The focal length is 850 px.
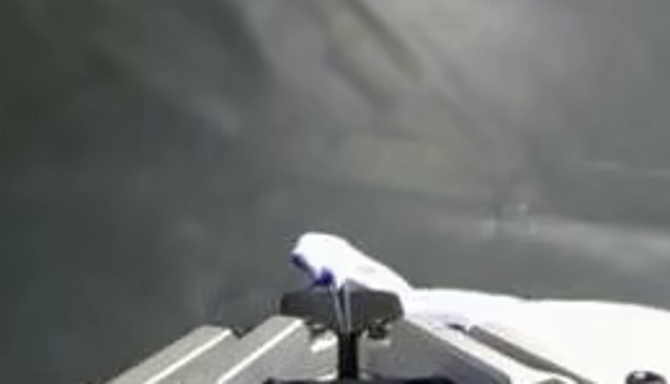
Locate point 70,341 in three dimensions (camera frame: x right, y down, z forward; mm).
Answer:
(-74, 41, 238)

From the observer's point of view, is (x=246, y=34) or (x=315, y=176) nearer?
(x=315, y=176)

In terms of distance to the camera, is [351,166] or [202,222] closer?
[202,222]

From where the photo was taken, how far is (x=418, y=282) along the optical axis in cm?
27.9

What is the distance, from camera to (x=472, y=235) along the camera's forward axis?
29.8 centimetres

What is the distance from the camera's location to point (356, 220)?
292 millimetres

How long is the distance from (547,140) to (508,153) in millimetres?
21

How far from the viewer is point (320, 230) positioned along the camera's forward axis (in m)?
0.29

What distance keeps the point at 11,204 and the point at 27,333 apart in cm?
5.0

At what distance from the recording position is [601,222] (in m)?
0.32

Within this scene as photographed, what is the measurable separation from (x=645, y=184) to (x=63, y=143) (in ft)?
0.72

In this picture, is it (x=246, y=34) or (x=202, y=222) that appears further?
(x=246, y=34)

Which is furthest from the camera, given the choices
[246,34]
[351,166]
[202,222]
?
[246,34]

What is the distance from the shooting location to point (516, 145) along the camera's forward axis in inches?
13.33

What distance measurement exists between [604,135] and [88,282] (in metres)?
0.22

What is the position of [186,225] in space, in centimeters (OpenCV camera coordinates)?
(-4.8, 1.0, 27.7)

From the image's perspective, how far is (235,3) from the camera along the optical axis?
1.234 ft

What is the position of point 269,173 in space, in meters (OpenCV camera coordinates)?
(-0.024, -0.007, 0.301)

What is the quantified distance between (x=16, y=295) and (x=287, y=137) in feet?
0.38

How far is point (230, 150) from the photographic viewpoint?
0.31m

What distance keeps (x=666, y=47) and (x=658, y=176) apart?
10.4 cm

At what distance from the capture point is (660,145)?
35.7 cm

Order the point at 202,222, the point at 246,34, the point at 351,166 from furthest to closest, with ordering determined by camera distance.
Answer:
the point at 246,34 → the point at 351,166 → the point at 202,222
